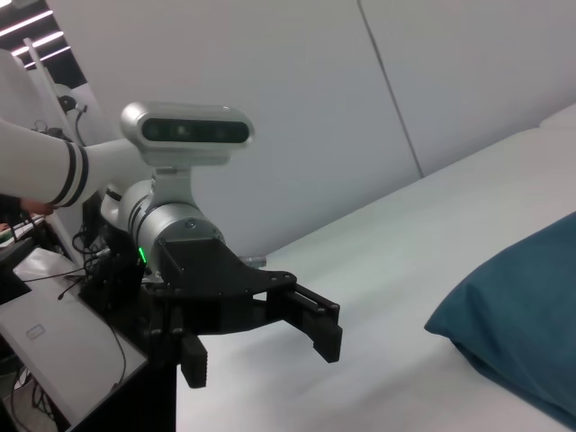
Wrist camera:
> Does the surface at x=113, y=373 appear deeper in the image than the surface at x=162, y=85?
Yep
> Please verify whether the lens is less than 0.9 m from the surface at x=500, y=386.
Yep
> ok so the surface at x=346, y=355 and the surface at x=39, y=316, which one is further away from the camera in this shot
The surface at x=39, y=316
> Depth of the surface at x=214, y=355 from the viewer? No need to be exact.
0.59 m
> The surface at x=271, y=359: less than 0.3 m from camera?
Nope
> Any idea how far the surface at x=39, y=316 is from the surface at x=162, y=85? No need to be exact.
1.21 m
